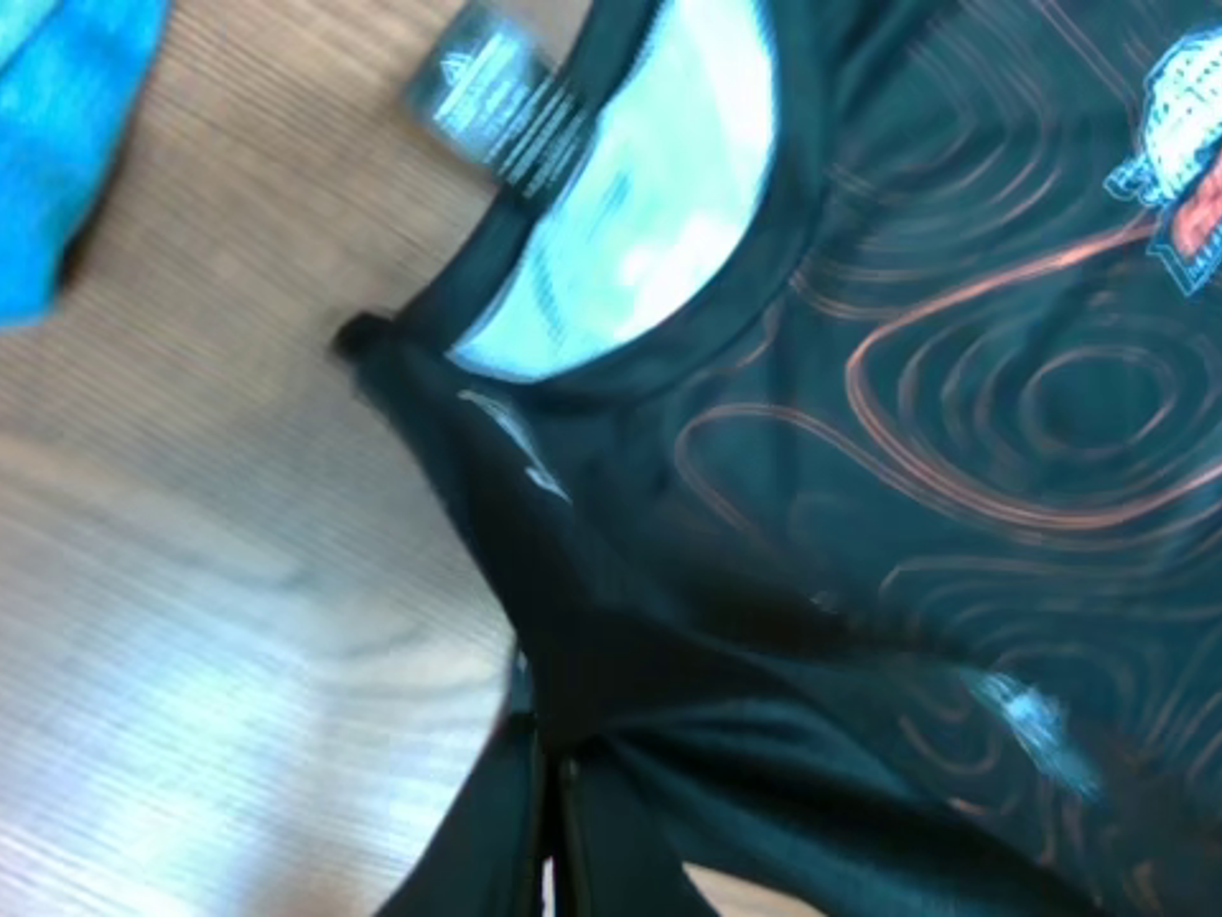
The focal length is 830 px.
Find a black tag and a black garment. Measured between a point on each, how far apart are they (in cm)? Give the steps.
Black tag: at (487, 98), depth: about 22.1 cm
Black garment: at (917, 536), depth: about 26.8 cm
Difference across the image: about 18.2 cm
Depth difference = 26.8 - 22.1 = 4.7 cm
Distance = sqrt(difference across the image^2 + depth difference^2) = sqrt(18.2^2 + 4.7^2) = 18.8 cm
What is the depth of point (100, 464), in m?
0.235
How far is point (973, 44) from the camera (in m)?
0.237
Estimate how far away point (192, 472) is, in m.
0.238
